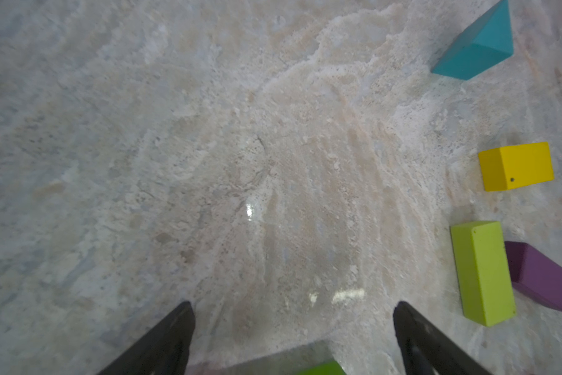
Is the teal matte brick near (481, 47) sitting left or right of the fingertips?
right
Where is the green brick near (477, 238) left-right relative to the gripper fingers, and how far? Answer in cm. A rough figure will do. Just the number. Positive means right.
12
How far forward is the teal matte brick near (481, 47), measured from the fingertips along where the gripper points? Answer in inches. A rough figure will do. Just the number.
4
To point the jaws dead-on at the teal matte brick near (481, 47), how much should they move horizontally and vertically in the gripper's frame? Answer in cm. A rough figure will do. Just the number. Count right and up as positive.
12, 10
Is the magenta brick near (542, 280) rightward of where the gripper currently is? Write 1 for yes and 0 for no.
1
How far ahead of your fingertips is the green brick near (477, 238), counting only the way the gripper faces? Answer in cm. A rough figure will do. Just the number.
5
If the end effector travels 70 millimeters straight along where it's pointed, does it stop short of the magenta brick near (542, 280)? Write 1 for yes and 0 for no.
0
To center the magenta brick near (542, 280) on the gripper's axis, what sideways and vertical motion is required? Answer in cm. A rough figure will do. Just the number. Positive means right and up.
18, -4
